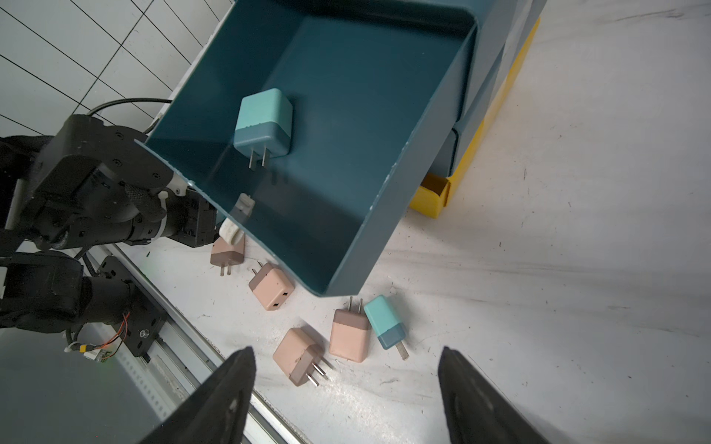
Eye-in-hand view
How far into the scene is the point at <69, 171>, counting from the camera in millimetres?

201 mm.

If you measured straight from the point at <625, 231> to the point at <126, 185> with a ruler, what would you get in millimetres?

485 mm.

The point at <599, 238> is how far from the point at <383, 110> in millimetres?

260 mm.

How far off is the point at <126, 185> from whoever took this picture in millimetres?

227 mm.

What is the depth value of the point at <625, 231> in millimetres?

250 mm.

